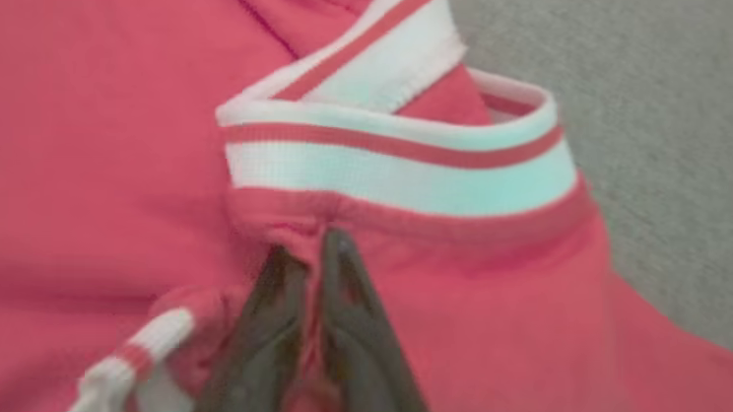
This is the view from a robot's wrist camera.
the point at (400, 189) depth (from camera) (cm) = 9.8
camera depth of the striped collar at (394, 168) (cm) = 9.7
depth order the point at (208, 221) vs the point at (699, 307) - farther = point at (699, 307)
distance the point at (220, 255) to the striped collar at (394, 168) (cm) = 4.0
the point at (322, 162) range from camera (cm) = 9.6
the point at (271, 168) depth (cm) = 9.5
